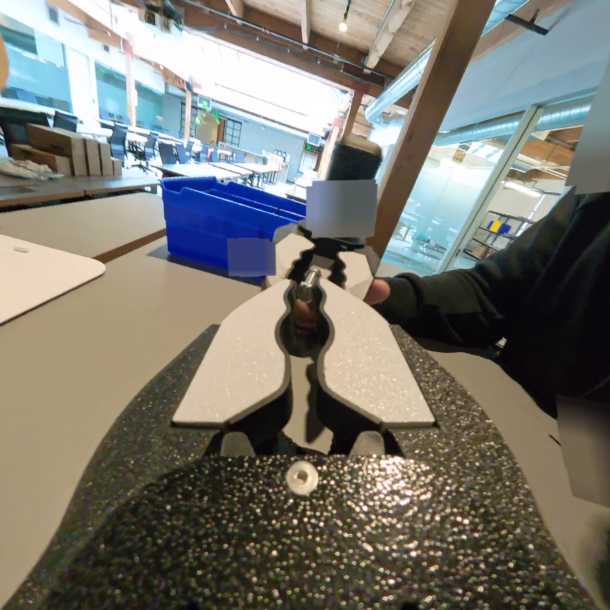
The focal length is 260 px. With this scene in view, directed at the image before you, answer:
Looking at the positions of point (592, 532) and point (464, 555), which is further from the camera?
point (592, 532)

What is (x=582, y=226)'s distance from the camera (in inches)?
12.04

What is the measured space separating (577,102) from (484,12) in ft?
6.16

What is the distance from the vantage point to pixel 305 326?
0.29m

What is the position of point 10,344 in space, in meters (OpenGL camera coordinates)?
(-0.217, -0.029, -0.189)

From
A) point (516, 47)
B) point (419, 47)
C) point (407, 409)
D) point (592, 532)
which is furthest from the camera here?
point (419, 47)

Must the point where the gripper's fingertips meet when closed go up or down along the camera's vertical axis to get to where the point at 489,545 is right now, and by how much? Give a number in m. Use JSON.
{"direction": "down", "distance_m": 0.049}

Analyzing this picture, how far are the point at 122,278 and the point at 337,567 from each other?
350mm

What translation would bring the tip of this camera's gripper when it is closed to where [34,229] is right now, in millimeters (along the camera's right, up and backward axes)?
(-362, 92, -198)

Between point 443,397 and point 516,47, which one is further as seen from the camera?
point 516,47

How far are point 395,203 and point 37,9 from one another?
24.533ft

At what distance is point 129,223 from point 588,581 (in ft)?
2.13

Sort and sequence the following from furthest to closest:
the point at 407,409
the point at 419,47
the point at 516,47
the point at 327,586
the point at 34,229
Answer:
the point at 419,47 → the point at 516,47 → the point at 34,229 → the point at 407,409 → the point at 327,586

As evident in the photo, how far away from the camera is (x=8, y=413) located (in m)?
0.15

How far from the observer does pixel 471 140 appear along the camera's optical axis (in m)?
3.38

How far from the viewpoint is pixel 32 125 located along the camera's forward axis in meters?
1.90

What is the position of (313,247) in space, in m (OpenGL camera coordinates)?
(0.007, 0.051, -0.223)

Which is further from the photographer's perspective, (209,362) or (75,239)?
(75,239)

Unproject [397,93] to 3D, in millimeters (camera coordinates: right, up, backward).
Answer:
(1403, 3193, -3865)

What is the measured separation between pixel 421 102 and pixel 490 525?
1982mm

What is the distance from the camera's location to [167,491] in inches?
1.88

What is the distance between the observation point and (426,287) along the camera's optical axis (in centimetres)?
37.6

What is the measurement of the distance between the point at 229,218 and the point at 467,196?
11.931 feet

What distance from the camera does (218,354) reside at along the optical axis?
83 millimetres

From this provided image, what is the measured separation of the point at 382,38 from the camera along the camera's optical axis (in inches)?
147.46

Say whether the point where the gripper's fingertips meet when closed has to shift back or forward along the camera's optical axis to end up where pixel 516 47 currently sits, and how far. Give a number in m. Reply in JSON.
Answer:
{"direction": "forward", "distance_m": 2.679}

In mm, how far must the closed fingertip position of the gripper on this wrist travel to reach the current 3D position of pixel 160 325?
180
